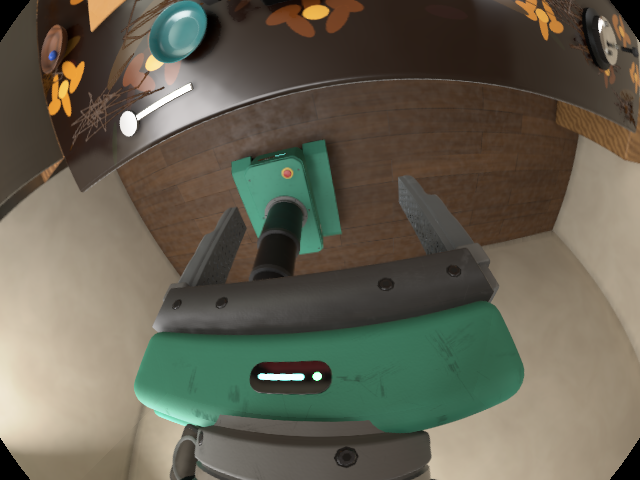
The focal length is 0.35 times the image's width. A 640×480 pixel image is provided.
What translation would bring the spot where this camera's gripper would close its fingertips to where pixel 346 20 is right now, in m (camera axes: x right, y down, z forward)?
(0.040, -0.293, 0.066)

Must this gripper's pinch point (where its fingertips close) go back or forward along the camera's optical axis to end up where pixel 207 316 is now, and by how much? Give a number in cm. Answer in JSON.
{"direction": "back", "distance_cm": 8.8}

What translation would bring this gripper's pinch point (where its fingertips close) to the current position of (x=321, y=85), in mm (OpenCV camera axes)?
(4, -208, 137)

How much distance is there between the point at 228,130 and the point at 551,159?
2128 millimetres

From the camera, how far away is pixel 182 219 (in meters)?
1.31

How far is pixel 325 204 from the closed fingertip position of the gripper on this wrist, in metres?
0.97

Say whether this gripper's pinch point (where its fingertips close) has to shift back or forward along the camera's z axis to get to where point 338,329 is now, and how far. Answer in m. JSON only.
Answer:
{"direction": "back", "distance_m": 0.097}

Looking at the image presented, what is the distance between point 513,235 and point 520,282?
0.47m

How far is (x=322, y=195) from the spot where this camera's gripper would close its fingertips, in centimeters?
94.2

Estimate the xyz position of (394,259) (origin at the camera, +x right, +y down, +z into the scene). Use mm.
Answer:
(516, 135, 1511)

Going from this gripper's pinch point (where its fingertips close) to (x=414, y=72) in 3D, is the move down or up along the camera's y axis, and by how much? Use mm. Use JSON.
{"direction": "up", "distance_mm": 234}

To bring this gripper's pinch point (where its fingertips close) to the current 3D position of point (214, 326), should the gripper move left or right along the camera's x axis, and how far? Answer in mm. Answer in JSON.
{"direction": "left", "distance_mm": 29}

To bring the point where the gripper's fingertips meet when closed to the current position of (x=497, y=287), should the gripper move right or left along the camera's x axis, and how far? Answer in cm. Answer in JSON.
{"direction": "right", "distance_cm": 6.4}

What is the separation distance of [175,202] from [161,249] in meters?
0.51

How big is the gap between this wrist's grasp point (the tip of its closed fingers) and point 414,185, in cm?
6.4

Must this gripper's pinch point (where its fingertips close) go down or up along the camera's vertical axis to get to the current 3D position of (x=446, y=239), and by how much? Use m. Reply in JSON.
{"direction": "down", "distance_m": 0.025}

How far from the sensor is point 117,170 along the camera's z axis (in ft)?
3.43

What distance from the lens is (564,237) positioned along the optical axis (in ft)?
3.82

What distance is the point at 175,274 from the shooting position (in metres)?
1.60

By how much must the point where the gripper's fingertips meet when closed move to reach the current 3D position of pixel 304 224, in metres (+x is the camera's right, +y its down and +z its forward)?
(-0.069, -0.046, 0.889)
